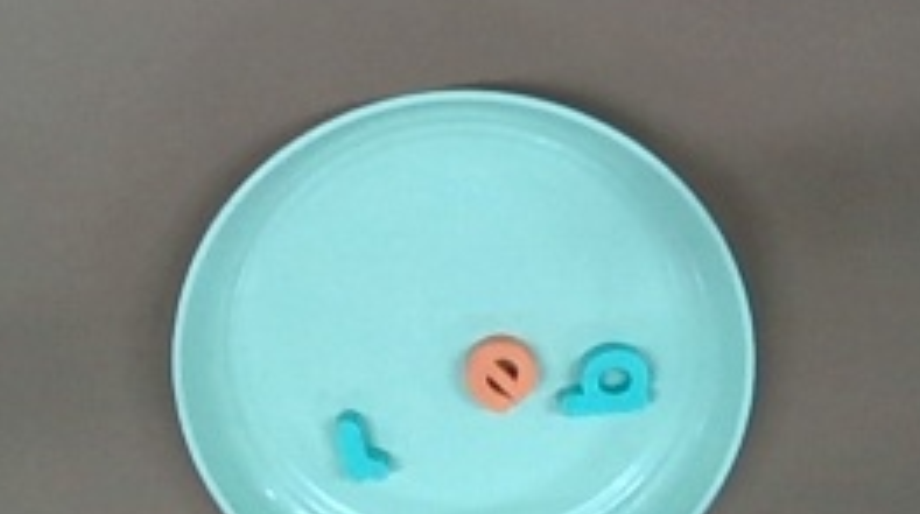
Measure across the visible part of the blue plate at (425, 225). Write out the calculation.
Actual span ≈ 19.8 cm
Edges: (176, 360), (753, 360)
Span in pixels = 753 - 176 = 577 px
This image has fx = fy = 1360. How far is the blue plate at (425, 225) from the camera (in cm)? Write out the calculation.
Depth = focal length × actual span / span in pixels = 1360 × 19.8 / 577 = 46.7 cm
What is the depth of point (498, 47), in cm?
46.0
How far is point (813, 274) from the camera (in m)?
0.475
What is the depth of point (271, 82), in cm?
46.4
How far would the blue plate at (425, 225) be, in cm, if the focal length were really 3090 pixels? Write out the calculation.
Depth = focal length × actual span / span in pixels = 3090 × 19.8 / 577 = 106.0 cm
